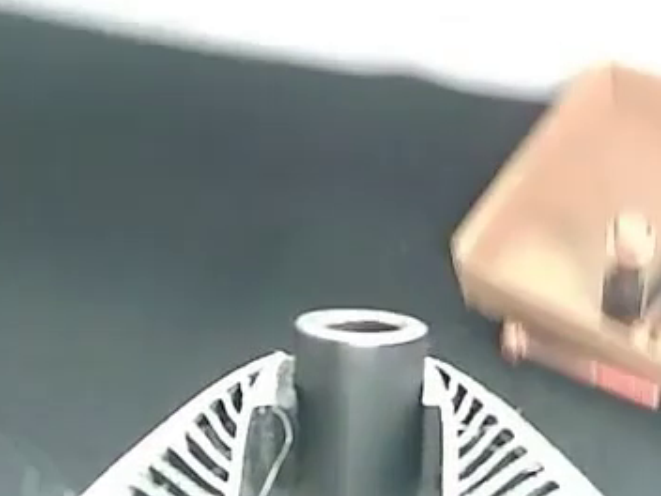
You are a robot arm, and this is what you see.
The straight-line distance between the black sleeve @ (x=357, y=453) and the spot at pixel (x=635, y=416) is 12 inches.
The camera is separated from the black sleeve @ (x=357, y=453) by 5 inches.
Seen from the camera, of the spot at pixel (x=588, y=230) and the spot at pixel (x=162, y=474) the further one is the spot at pixel (x=588, y=230).
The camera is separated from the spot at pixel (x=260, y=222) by 21 inches.
